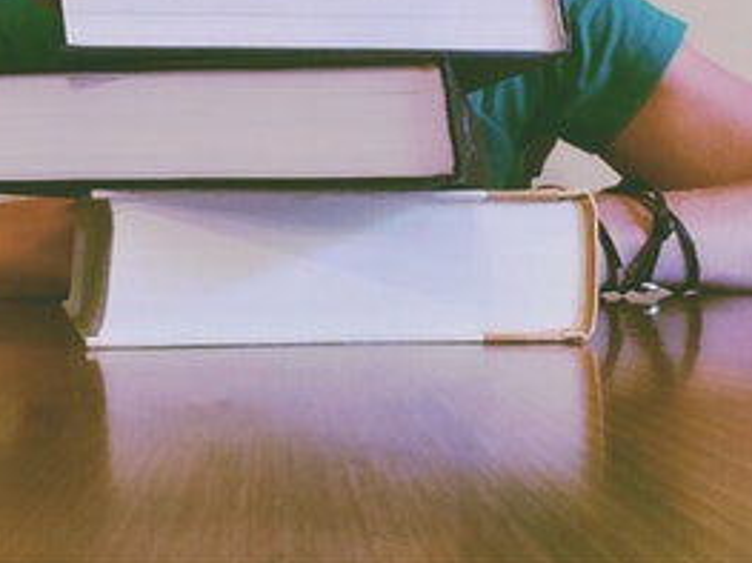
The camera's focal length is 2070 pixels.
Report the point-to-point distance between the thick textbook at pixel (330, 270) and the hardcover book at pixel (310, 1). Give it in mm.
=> 88
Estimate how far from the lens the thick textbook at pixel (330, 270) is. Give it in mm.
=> 672
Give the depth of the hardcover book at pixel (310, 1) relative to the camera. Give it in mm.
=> 675
